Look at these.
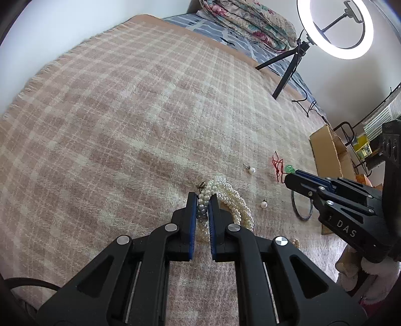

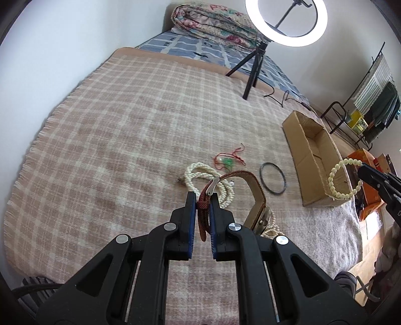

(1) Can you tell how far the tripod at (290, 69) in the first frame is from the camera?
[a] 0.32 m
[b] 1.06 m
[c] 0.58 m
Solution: [a] 0.32 m
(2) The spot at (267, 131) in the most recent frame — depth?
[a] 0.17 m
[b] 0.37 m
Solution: [b] 0.37 m
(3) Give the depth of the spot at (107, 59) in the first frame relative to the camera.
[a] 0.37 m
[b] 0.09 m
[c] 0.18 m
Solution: [c] 0.18 m
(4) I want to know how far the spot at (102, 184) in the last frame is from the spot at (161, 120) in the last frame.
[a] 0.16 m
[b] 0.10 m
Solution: [a] 0.16 m
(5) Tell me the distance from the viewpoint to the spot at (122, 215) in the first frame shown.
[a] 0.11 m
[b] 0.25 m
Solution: [a] 0.11 m
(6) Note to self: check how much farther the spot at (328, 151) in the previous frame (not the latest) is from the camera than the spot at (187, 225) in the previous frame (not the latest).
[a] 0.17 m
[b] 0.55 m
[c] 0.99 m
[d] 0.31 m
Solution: [a] 0.17 m
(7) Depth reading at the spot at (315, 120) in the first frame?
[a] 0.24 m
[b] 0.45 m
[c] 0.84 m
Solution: [b] 0.45 m
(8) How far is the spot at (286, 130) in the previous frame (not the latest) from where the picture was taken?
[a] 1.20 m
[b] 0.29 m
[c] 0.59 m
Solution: [b] 0.29 m
